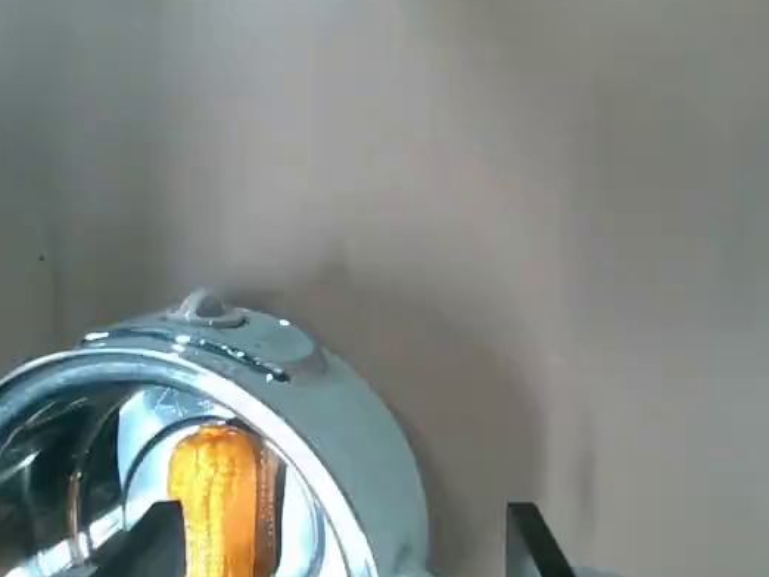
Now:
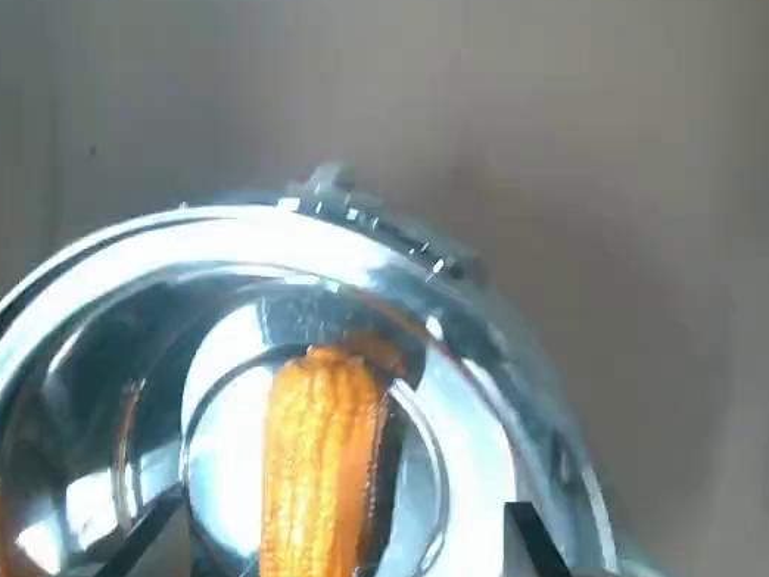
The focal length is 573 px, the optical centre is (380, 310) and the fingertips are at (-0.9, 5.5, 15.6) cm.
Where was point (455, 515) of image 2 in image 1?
[329, 543]
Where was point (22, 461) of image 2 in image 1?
out of view
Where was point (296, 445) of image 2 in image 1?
[189, 502]
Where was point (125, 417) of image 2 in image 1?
[72, 488]
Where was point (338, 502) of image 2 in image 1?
[225, 542]
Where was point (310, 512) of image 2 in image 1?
[204, 552]
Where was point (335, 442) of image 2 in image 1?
[218, 497]
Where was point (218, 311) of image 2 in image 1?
[129, 406]
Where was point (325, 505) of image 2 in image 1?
[215, 545]
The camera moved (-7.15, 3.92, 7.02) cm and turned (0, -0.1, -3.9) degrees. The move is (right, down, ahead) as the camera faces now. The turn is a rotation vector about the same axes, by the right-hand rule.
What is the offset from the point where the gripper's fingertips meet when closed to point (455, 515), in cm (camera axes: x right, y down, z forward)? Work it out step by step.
In image 1: (329, 543)
Lens distortion: small
Without the rotation = (329, 543) rotated by (0, 0.1, 3.9) degrees = (314, 539)
Parallax in x = 314 - 455 = -141 px
Pixels from centre = 314 - 380 = -66 px
Depth = (focal length * move right - pixels from centre * move ahead) / parallax = (573 * (-7.15) - (-66) * 7.02) / (-141) = (-4096.95 - (-463.32)) / (-141) = -3633.63 / (-141) = 25.8 cm
Right of the camera = (x - centre x) * depth / focal length = (455 - 380) * 25.8 / 573 = 3.4 cm
Down from the camera = (y - centre y) * depth / focal length = (515 - 310) * 25.8 / 573 = 9.2 cm
Offset = (right, down, depth) - fingertips = (3.4, 9.2, 25.8) - (-0.9, 5.5, 15.6) = (4.3, 3.7, 10.2) cm
Between the fingers? no
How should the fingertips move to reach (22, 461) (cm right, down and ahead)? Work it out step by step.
In image 1: out of view, so can't triangulate
Depth ~ 24.4 cm
Right of the camera ~ -15.4 cm
Down from the camera ~ 6.5 cm
Offset = (right, down, depth) - fingertips = (-15.4, 6.5, 24.4) - (-0.9, 5.5, 15.6) = (-14.5, 1.0, 8.8) cm
Between the fingers? no
